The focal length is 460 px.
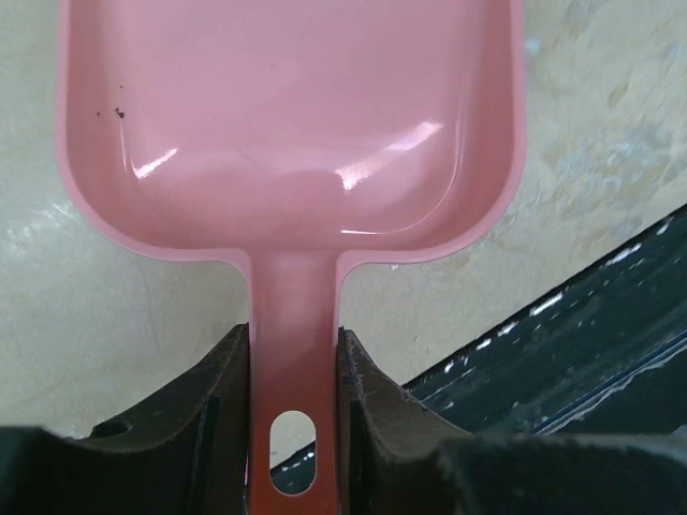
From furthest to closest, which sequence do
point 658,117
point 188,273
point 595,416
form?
point 595,416 → point 658,117 → point 188,273

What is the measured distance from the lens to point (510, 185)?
139 millimetres

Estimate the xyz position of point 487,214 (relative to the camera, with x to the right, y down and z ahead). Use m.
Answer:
(0.042, -0.013, 0.139)

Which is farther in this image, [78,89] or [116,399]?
[116,399]

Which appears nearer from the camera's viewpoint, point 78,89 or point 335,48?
point 78,89

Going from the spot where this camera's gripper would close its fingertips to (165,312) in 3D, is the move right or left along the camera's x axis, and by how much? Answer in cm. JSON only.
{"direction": "left", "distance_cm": 6.3}

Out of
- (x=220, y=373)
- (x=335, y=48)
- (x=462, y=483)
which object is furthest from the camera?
(x=335, y=48)

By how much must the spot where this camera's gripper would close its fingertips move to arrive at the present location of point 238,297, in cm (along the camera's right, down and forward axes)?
(-3.1, -0.8, 5.8)

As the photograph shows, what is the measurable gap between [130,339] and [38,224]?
0.061 m

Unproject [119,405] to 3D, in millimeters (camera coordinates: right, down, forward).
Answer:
(-104, 68, 206)

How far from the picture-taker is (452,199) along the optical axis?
0.550 ft

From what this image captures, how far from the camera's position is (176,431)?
2.65 inches

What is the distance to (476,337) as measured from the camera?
233 millimetres

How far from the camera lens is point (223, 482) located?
0.085 metres

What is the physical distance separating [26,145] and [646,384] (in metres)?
0.316

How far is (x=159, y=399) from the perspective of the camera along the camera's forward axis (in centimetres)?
8.6

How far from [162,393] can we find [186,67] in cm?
11.5

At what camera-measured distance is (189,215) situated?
0.159 metres

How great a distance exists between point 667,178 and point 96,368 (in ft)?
0.937

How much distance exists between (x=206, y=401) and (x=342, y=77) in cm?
12.4

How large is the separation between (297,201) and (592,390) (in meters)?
0.191

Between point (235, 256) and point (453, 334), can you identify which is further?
point (453, 334)

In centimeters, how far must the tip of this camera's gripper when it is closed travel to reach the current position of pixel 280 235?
3.8

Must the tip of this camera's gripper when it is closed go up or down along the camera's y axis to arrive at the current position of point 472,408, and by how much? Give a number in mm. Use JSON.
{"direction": "down", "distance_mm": 52}

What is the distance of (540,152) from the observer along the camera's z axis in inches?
8.53

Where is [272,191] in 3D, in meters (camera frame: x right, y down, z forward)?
(-0.026, -0.024, 0.164)

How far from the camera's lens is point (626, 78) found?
21.6 centimetres
